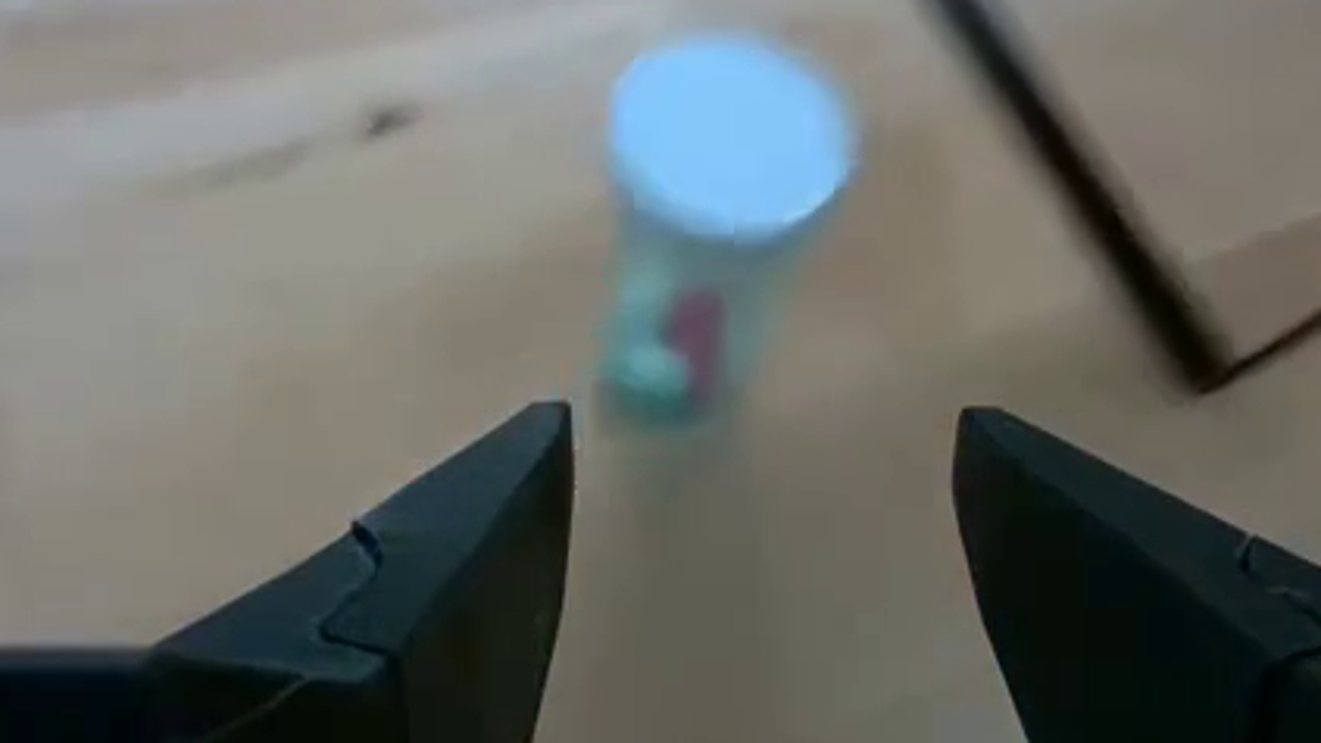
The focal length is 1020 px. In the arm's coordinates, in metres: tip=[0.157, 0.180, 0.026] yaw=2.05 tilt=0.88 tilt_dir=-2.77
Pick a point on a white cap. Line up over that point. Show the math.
White cap: at (729, 126)
Going straight down, the gripper lands at: (717, 569)
Offset right in the picture: about -0.008 m
Offset up in the picture: about 0.031 m
Picture right, in the arm's axes = (cos(yaw), sin(yaw)) = (cos(2.05), sin(2.05)) = (-0.461, 0.887)
Picture up, in the arm's axes = (-sin(yaw), cos(yaw)) = (-0.887, -0.461)
Move = offset right * picture right + offset up * picture up = -0.008 * (-0.461, 0.887) + 0.031 * (-0.887, -0.461) = (-0.024, -0.021) m
Goal = tip + move = (0.157, 0.180) + (-0.024, -0.021) = (0.133, 0.159) m
Distance to move = sqrt((-0.024)^2 + (-0.021)^2) = 0.032 m
Lined up to begin with (within 0.02 m)? 0.032 >= 0.02, so no
